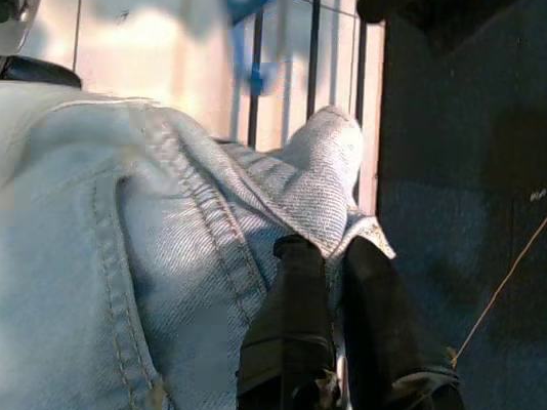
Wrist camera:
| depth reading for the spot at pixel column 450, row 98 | 97.9 centimetres |
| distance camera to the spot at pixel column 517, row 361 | 103.7 centimetres |
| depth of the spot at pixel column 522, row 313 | 104.6 centimetres |
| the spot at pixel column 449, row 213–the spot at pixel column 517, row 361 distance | 44.4 centimetres |
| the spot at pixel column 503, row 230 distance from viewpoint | 102.9 centimetres |
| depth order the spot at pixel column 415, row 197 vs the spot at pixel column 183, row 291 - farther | the spot at pixel column 415, row 197 |
